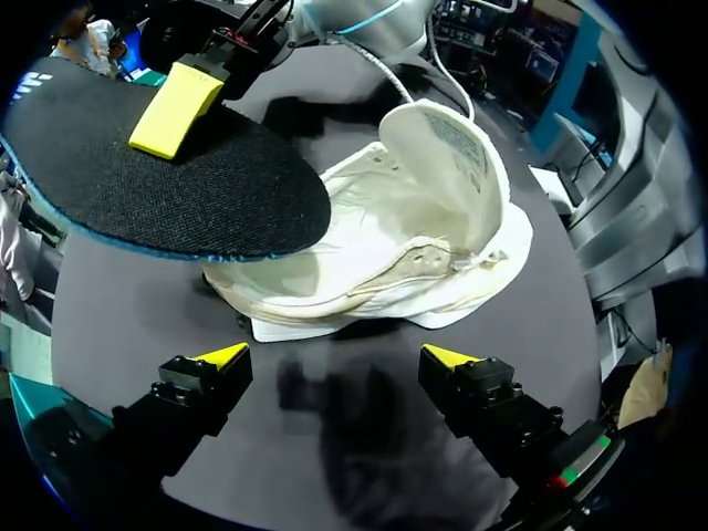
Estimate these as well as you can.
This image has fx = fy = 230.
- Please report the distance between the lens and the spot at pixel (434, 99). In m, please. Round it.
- About 0.37 meters
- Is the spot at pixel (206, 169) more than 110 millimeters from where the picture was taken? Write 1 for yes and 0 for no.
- 0
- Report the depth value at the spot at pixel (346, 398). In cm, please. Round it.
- About 17 centimeters
